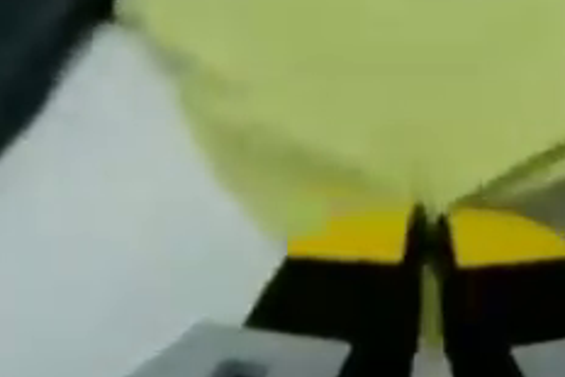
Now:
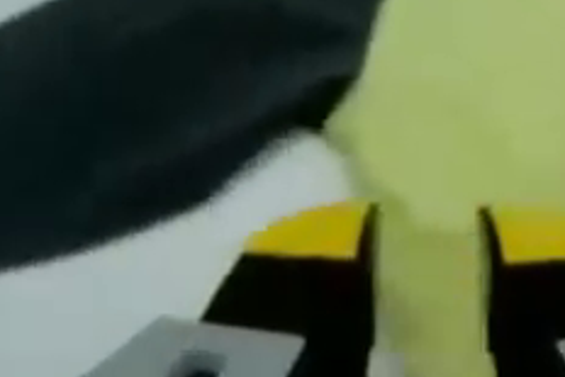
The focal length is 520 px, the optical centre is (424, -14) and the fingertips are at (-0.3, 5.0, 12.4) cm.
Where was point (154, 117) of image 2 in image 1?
out of view
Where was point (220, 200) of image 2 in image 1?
[47, 114]
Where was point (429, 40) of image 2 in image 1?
out of view
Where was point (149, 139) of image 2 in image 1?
out of view
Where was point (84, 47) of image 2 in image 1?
out of view
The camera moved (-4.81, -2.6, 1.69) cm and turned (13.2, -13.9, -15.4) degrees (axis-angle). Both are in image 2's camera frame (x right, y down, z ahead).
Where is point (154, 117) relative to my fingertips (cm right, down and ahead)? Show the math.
Match in image 1: out of view, so can't triangulate
Estimated depth ≈ 18.0 cm
Right of the camera ≈ -10.6 cm
Down from the camera ≈ 5.2 cm
Offset = (right, down, depth) − fingertips = (-10.6, 5.2, 18.0) − (-0.3, 5.0, 12.4) = (-10.3, 0.2, 5.6) cm
If I closed now, would that point be between the fingertips? no
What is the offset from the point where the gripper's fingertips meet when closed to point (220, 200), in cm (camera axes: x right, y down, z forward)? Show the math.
Match in image 1: (47, 114)
Lens distortion: too large to triangulate
Estimated depth ≈ 17.1 cm
Right of the camera ≈ -7.6 cm
Down from the camera ≈ 8.0 cm
Offset = (right, down, depth) − fingertips = (-7.6, 8.0, 17.1) − (-0.3, 5.0, 12.4) = (-7.3, 3.0, 4.7) cm
If I closed now, would that point be between the fingertips? no
